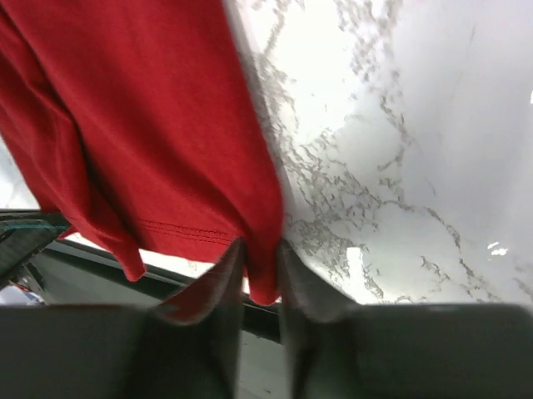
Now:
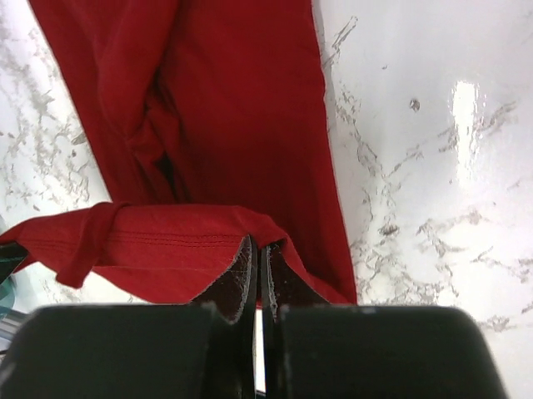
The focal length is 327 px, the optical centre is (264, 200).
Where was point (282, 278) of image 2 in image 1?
on the gripper
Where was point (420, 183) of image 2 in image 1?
out of view
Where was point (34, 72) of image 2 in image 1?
out of view
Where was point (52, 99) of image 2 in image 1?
out of view
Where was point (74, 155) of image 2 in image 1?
out of view
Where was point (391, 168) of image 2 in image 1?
out of view
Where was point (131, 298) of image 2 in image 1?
out of view
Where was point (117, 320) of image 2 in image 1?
on the gripper
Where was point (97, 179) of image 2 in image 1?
out of view
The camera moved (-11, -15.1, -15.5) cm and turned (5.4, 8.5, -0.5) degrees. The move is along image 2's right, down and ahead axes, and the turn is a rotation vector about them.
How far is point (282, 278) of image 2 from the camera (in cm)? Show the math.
Same point in image 1: it moves with the camera, so can't triangulate
Estimated depth ≈ 9.6 cm
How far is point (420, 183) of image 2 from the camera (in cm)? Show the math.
Same point in image 1: out of view, so can't triangulate
Estimated depth ≈ 19.8 cm
